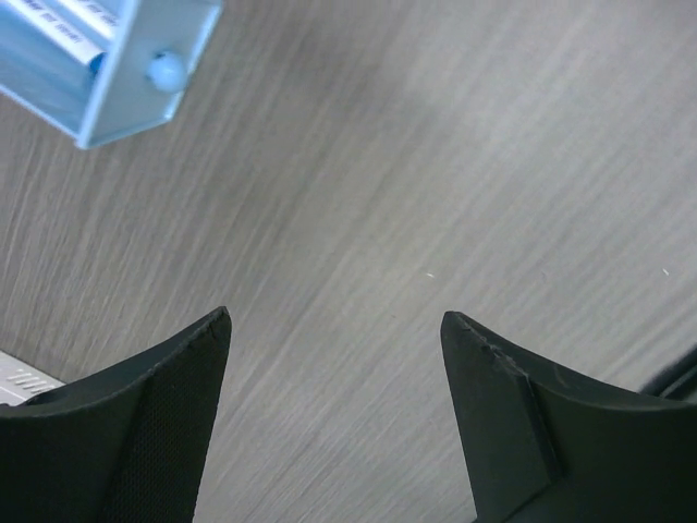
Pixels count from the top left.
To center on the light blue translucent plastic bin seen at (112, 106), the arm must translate left.
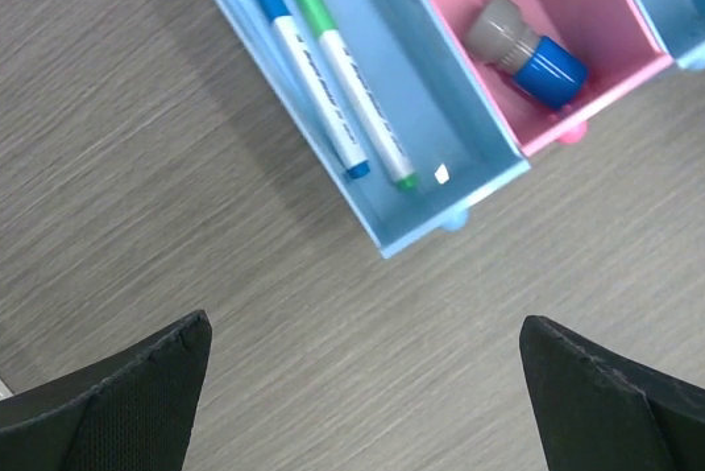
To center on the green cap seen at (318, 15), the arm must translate left.
